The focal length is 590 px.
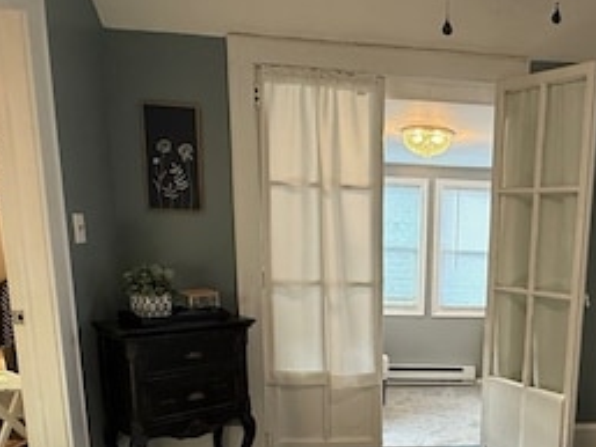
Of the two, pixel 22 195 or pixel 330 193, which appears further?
pixel 330 193

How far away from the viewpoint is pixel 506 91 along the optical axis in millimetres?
3146

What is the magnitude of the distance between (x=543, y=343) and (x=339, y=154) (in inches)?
59.2

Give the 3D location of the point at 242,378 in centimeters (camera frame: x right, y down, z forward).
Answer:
(-27, 82, 317)

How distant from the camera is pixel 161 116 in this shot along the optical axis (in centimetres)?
347

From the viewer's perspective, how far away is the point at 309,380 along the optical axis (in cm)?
340

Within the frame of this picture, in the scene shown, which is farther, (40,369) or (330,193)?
(330,193)

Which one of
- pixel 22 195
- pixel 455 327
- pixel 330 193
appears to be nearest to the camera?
pixel 22 195

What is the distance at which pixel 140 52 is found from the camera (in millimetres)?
3504

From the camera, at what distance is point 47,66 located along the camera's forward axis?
288cm

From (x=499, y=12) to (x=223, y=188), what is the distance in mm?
1680

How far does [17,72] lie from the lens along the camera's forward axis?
2784mm

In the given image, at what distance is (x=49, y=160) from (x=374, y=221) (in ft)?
4.85

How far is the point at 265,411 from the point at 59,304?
3.97ft

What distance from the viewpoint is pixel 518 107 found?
312cm

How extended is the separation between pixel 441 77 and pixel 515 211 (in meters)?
0.81

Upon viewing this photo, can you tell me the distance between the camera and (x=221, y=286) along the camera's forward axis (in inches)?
136

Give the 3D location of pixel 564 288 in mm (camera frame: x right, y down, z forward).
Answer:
(1355, 307, 2779)

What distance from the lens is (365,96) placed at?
11.0 ft

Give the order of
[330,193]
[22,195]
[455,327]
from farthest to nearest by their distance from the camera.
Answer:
[455,327]
[330,193]
[22,195]

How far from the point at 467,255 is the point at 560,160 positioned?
2.80m

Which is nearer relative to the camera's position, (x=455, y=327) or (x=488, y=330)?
(x=488, y=330)

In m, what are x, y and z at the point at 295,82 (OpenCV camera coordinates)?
(0.05, -0.69, 3.38)
